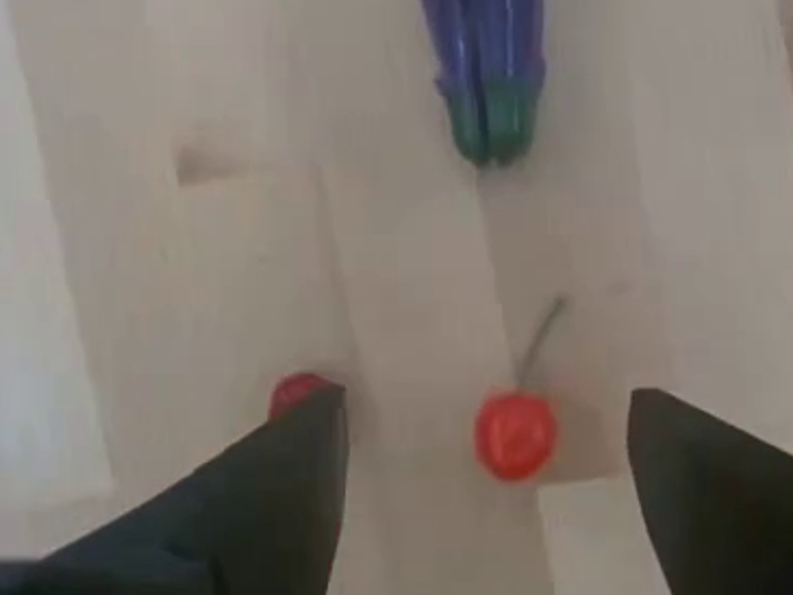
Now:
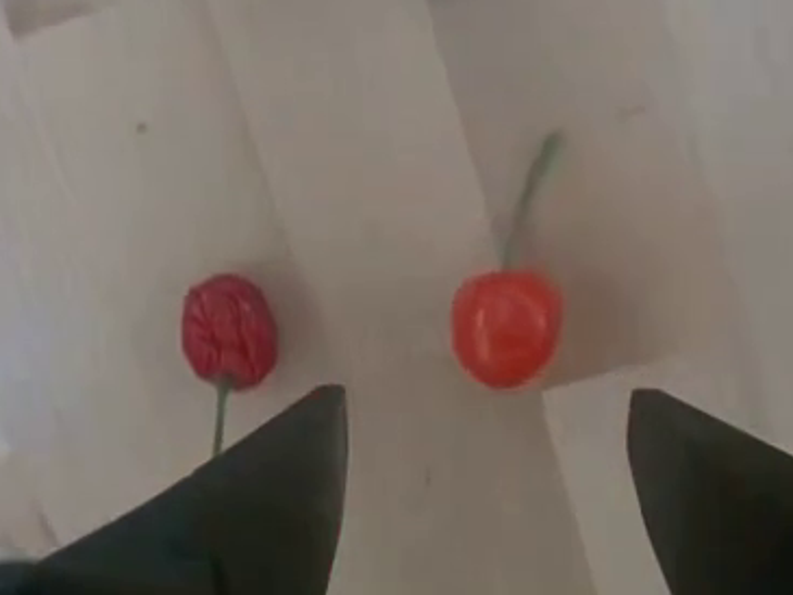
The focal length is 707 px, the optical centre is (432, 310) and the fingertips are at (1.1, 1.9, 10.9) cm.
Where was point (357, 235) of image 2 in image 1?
[410, 356]
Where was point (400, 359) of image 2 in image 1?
[433, 450]
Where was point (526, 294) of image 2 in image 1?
[532, 412]
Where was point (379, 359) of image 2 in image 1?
[416, 449]
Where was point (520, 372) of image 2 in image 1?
[522, 470]
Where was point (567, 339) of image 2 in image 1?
[560, 450]
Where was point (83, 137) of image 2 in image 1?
[216, 262]
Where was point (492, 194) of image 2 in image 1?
[513, 339]
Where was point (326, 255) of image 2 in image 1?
[387, 368]
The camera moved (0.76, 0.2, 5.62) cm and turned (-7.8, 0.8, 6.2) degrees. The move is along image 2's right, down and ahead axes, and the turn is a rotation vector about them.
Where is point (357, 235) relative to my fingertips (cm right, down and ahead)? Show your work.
In image 1: (410, 356)
Lens distortion: small
Without the rotation = (410, 356) rotated by (7.8, -0.8, -6.2) degrees = (400, 262)
Shift in x = 400 − 357 = 43 px
Pixels from centre = 400 − 432 = -32 px
Depth = (focal length × move right − pixels from centre × move ahead) / shift = (707 × 0.76 − (-32) × 5.62) / 43 = (537.32 − (-179.84)) / 43 = 717.16 / 43 = 16.7 cm
Right of the camera = (x − centre x) × depth / focal length = (357 − 432) × 16.7 / 707 = -1.8 cm
Down from the camera = (y − centre y) × depth / focal length = (235 − 310) × 16.7 / 707 = -1.8 cm
Offset = (right, down, depth) − fingertips = (-1.8, -1.8, 16.7) − (1.1, 1.9, 10.9) = (-2.9, -3.7, 5.8) cm
Between the fingers? no
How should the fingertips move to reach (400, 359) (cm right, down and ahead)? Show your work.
In image 1: (433, 450)
Lens distortion: small
Without the rotation = (433, 450) rotated by (7.8, -0.8, -6.2) degrees = (433, 352)
Shift in x = 433 − 400 = 33 px
Pixels from centre = 433 − 432 = 1 px
Depth = (focal length × move right − pixels from centre × move ahead) / shift = (707 × 0.76 − 1 × 5.62) / 33 = (537.32 − 5.62) / 33 = 531.7 / 33 = 16.1 cm
Right of the camera = (x − centre x) × depth / focal length = (400 − 432) × 16.1 / 707 = -0.7 cm
Down from the camera = (y − centre y) × depth / focal length = (359 − 310) × 16.1 / 707 = 1.1 cm
Offset = (right, down, depth) − fingertips = (-0.7, 1.1, 16.1) − (1.1, 1.9, 10.9) = (-1.8, -0.8, 5.2) cm
Between the fingers? no
